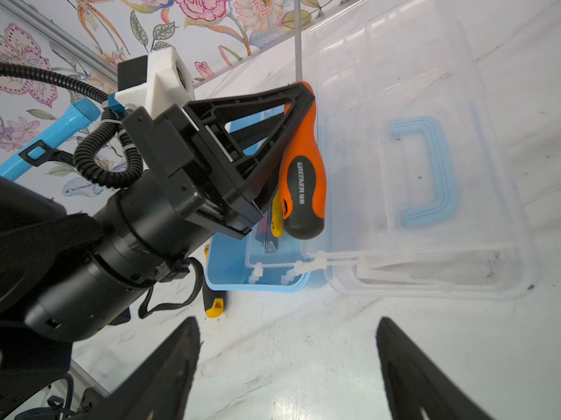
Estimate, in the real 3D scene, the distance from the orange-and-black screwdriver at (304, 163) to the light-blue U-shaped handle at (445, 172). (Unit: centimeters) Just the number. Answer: 19.7
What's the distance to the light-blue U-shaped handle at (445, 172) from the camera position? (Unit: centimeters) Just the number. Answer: 25.2
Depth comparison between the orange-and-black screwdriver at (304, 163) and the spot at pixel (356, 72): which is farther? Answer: spot at pixel (356, 72)
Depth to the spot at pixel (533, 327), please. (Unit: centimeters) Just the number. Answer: 18.7
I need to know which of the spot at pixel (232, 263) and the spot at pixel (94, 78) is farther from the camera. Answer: spot at pixel (94, 78)
